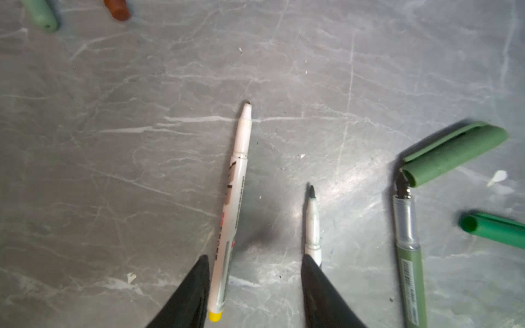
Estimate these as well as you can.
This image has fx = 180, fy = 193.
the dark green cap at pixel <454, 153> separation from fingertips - 12.7 centimetres
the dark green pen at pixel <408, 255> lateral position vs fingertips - 9.4 centimetres right
